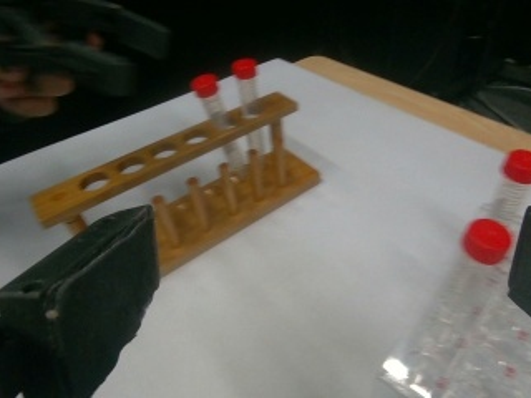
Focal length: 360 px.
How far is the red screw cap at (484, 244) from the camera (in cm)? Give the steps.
True size ≈ 2.1 cm
Edge pixels: (478, 259), (496, 221)
Size in the image = √((496 - 478)² + (259 - 221)²) = 42 px
Distance from the camera = focal length × true size / size in the image = 360 × 2.1 / 42 = 18.0 cm
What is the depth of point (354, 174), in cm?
40.5
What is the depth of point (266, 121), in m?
0.343
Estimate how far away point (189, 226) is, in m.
0.337
